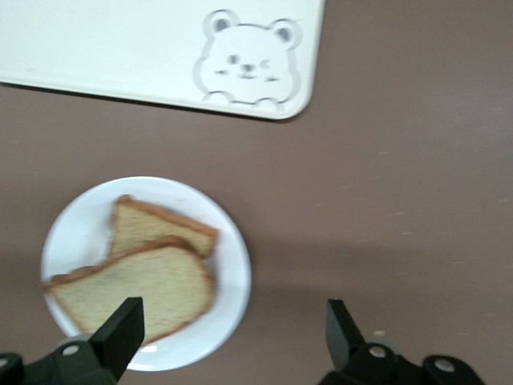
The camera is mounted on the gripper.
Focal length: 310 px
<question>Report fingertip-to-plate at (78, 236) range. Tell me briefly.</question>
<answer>I estimate 10.6 inches.</answer>
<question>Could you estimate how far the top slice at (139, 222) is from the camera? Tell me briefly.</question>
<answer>Its depth is about 13.3 inches.</answer>
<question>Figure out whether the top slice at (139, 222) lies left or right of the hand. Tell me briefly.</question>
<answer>Pretty sure it's left.</answer>
